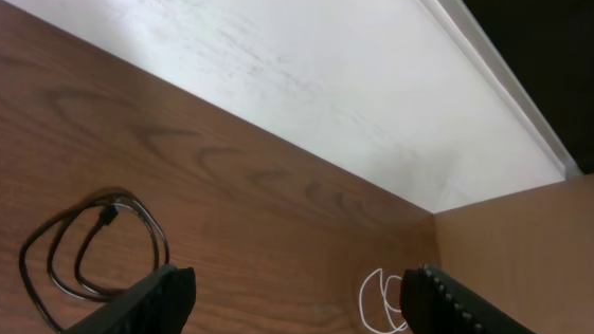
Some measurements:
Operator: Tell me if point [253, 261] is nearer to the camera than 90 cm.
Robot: Yes
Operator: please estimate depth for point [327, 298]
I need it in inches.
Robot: Somewhere near 25.0 in.
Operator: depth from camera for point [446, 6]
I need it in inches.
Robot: Looks like 16.7 in.
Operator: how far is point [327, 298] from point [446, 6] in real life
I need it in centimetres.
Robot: About 50.9 cm, straight-line.
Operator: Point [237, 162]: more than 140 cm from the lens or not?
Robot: No
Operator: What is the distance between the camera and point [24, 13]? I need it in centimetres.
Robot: That's 42.5 cm.
